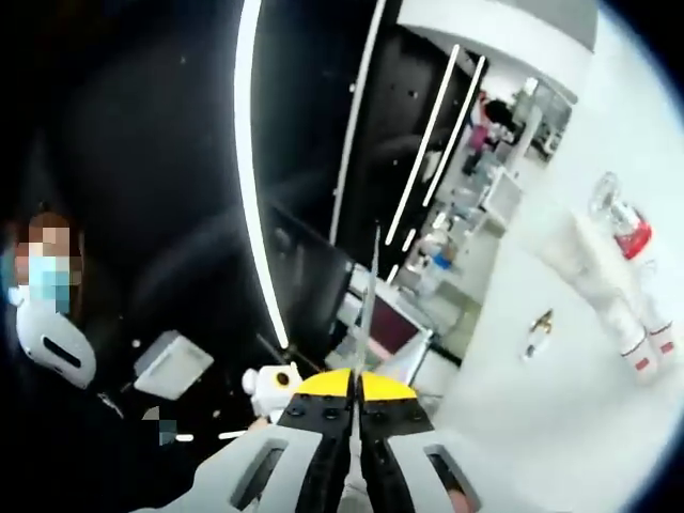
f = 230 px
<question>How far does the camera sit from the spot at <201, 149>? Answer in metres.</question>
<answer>Depth: 1.404 metres.</answer>
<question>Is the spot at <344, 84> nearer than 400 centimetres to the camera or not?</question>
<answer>yes</answer>
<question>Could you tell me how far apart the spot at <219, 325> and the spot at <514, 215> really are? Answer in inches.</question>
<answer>Somewhere around 142.2 inches.</answer>
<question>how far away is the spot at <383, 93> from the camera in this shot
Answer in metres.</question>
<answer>2.664 metres or so.</answer>
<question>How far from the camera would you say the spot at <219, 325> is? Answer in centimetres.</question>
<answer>Somewhere near 268.8 centimetres.</answer>
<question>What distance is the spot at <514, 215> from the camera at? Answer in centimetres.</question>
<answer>It's roughly 144.1 centimetres from the lens.</answer>
